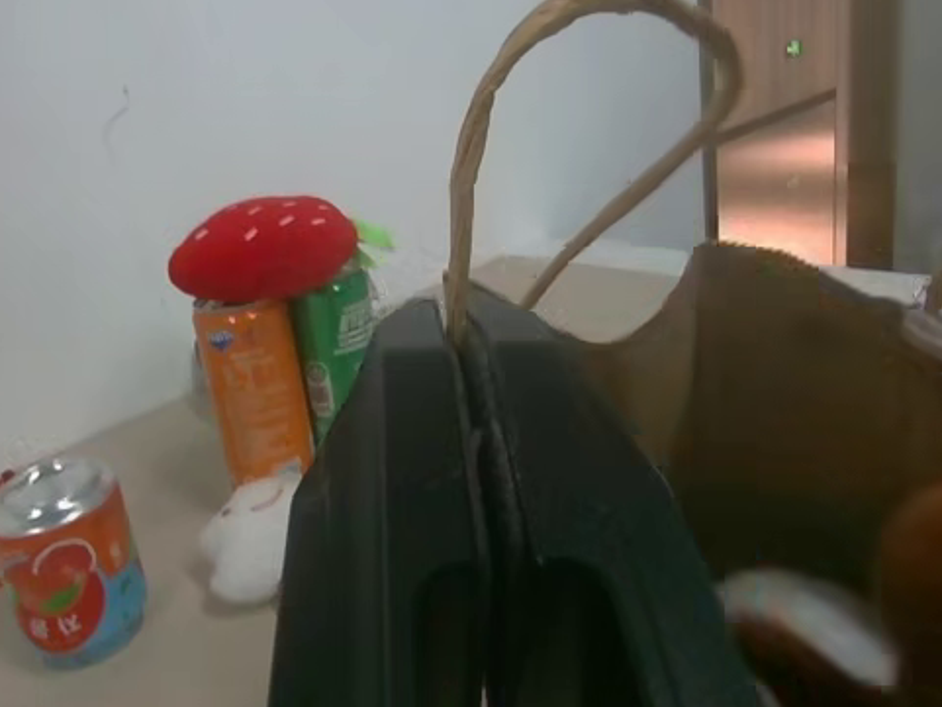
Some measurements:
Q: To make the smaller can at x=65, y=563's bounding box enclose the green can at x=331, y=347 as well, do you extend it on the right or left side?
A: right
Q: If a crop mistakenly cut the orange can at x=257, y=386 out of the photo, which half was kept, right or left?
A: right
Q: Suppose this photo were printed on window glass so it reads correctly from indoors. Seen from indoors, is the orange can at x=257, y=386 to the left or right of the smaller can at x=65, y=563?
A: right
